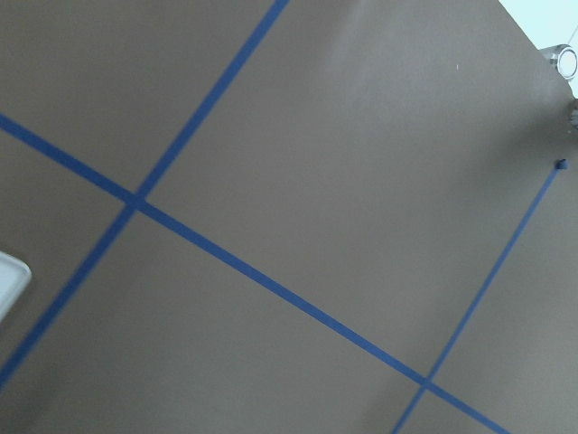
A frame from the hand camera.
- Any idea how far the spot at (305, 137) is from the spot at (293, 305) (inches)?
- I get 7.5 inches.
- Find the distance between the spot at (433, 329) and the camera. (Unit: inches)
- The depth is 21.1 inches.
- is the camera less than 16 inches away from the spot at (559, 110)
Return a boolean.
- false
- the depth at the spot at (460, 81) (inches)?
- Somewhere near 17.5 inches.
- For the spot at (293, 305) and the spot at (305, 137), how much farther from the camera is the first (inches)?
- 2.9 inches more distance.
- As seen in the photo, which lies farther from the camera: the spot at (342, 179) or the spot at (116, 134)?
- It would be the spot at (342, 179).
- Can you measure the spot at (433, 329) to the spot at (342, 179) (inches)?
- ~9.5 inches
